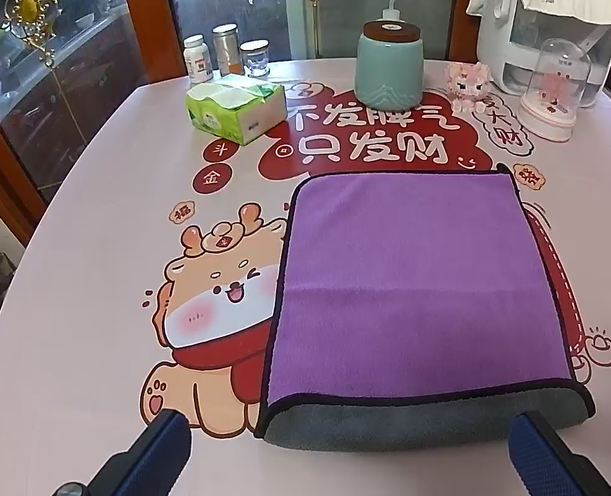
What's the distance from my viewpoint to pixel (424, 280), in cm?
36.4 cm
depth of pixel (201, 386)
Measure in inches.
12.6 in
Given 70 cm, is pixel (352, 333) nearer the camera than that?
yes
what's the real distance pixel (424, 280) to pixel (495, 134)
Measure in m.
0.332 m
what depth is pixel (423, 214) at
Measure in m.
0.421 m
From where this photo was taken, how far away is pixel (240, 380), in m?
0.321 m
